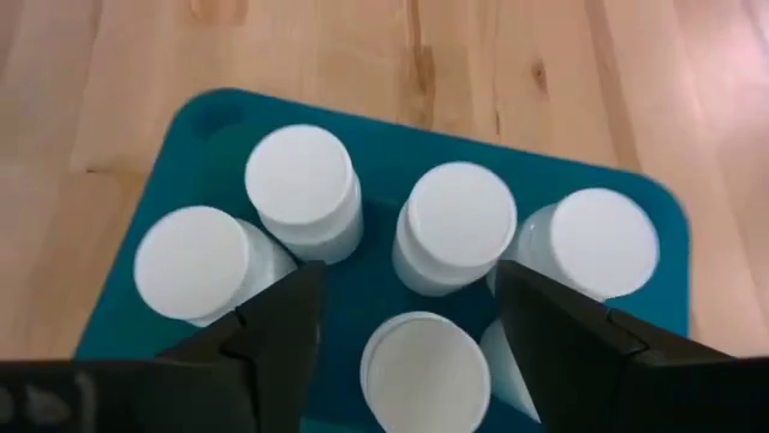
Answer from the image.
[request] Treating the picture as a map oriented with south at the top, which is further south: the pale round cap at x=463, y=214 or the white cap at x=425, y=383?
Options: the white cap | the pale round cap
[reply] the pale round cap
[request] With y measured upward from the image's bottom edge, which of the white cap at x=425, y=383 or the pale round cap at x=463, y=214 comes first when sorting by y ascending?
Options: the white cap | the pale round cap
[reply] the white cap
